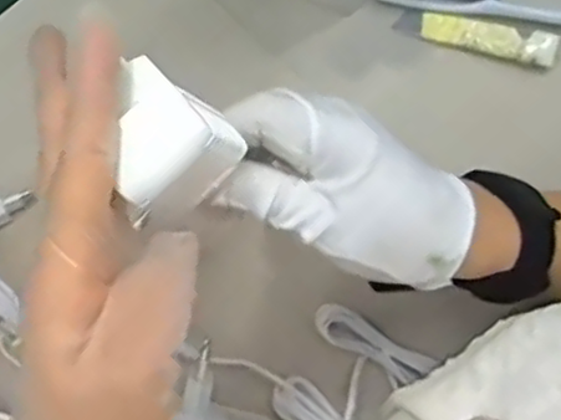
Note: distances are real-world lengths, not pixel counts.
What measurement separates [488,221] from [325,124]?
0.344 feet

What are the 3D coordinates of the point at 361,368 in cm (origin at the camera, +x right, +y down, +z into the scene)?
(4.3, 8.7, 46.8)

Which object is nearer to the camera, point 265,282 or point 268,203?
point 268,203

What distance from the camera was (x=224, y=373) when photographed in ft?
1.489

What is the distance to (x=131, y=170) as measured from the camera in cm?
25.9

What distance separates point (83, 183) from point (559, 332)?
20.9cm

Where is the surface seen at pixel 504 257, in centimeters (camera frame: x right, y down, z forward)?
(10.0, 2.0, 38.2)

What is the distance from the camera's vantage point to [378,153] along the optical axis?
338 mm

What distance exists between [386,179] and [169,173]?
11.4 cm

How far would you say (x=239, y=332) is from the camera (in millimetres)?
481

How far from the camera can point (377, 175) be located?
33.9 centimetres

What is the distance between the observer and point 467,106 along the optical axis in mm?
596

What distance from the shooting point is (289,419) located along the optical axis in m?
0.455

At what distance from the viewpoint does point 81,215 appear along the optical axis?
24.7 cm

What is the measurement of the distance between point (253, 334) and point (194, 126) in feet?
0.804

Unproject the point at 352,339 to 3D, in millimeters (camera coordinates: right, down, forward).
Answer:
(39, 72, 468)

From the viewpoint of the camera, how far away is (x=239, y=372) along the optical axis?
1.493 feet

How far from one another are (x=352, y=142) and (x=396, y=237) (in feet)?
0.151

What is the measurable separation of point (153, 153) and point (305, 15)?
300mm
